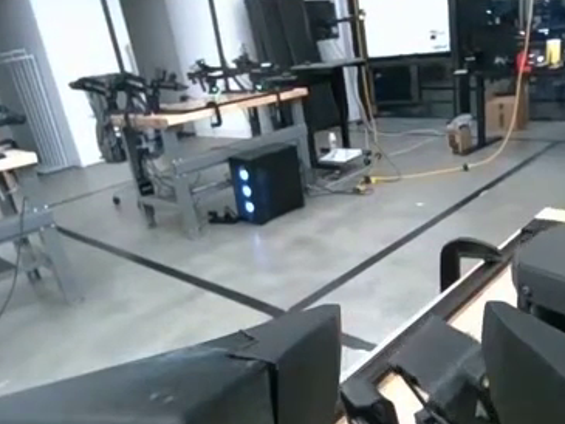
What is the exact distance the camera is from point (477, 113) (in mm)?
4647

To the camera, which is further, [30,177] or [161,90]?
[161,90]

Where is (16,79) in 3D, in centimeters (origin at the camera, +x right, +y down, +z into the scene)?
(-257.7, -129.4, 547.6)

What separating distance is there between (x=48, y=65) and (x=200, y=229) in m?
2.712

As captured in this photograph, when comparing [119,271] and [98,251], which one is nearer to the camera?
[119,271]

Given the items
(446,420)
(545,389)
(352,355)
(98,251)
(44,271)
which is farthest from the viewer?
(98,251)

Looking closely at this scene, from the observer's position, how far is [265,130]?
422.4 cm

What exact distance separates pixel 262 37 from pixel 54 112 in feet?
8.124

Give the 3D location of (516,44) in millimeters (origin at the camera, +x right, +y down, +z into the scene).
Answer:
(1995, -1444, 4089)

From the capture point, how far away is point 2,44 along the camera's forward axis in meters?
5.386

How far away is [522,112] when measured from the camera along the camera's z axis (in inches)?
184.89

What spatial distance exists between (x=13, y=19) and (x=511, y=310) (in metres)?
6.084

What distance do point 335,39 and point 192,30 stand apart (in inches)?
49.64

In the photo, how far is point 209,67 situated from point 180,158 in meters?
0.841

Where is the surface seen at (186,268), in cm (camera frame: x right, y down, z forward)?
(-57.2, 35.1, 320.5)

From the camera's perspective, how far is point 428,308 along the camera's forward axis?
65.1 centimetres

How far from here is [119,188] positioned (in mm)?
5187

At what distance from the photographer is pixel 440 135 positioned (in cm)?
531.7

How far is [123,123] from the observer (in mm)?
3872

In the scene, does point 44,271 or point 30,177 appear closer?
point 30,177

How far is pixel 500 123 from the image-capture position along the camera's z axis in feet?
15.744

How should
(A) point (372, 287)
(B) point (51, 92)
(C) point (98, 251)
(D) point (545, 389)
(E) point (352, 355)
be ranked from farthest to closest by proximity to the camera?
(B) point (51, 92) > (C) point (98, 251) > (A) point (372, 287) > (E) point (352, 355) > (D) point (545, 389)

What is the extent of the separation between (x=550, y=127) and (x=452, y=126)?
1.137m
